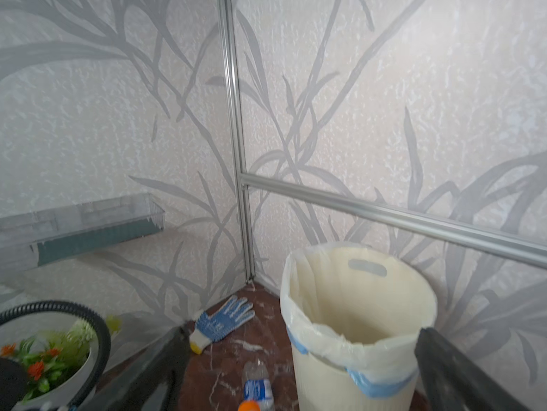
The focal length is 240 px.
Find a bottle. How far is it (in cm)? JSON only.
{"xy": [255, 374], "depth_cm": 54.7}
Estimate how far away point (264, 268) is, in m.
0.951
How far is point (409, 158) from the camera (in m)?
0.492
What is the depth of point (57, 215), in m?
0.553
